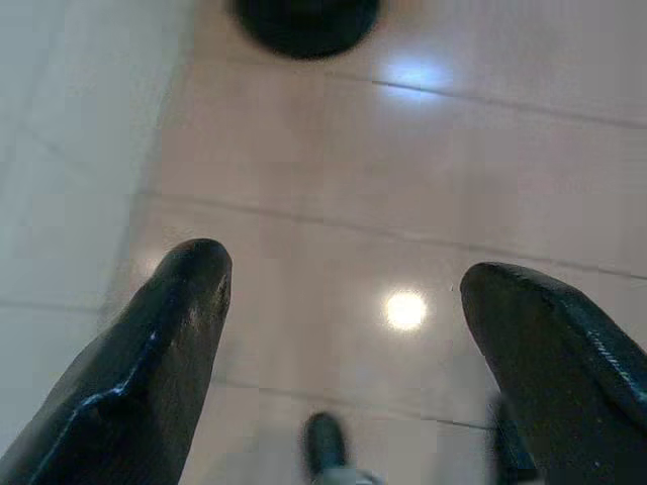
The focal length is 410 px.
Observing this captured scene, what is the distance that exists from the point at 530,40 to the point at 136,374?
95.9 centimetres

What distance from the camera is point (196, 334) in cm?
7.4

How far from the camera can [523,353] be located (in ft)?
0.257

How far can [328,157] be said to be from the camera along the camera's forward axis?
76.9 centimetres

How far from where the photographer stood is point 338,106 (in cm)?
78.9

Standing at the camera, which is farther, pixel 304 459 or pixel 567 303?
pixel 304 459

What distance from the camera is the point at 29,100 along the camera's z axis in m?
0.398

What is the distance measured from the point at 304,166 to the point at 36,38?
0.443 metres

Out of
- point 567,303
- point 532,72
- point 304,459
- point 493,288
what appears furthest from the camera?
point 532,72

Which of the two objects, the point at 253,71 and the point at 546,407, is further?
the point at 253,71

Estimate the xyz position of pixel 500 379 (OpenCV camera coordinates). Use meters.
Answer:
(0.037, 0.029, 0.087)

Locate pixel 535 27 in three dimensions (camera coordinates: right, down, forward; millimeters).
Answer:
(411, -426, 814)

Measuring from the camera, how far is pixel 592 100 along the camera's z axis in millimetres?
791

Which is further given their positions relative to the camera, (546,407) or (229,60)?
(229,60)

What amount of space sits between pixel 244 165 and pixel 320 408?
0.444 m

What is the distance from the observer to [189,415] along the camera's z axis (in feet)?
0.243

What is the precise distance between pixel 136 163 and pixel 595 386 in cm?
69.4

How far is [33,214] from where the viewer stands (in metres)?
0.428

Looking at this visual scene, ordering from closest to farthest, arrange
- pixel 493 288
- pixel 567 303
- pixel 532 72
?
pixel 567 303 < pixel 493 288 < pixel 532 72

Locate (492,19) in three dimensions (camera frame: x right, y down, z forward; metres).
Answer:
(0.328, -0.444, 0.817)

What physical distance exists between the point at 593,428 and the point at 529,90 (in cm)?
86.9

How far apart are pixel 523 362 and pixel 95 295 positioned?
2.078 ft

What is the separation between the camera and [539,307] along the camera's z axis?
73 mm
